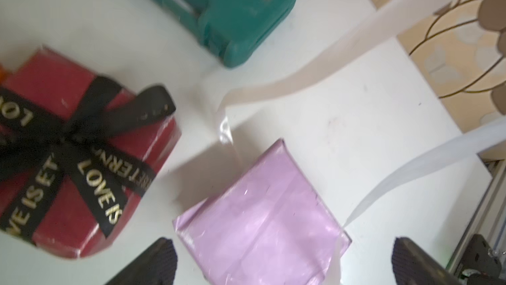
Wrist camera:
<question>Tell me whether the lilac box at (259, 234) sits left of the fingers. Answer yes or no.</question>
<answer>Yes.</answer>
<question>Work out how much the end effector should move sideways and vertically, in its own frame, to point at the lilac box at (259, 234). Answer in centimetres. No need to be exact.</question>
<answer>Shift 2 centimetres left and 11 centimetres down.</answer>
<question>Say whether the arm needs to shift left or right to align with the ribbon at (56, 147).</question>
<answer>Left.</answer>
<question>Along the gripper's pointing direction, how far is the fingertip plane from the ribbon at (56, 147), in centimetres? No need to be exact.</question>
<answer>Around 9 centimetres forward.</answer>
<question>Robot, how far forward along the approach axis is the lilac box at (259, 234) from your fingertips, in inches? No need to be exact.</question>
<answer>Around 4 inches to go.</answer>
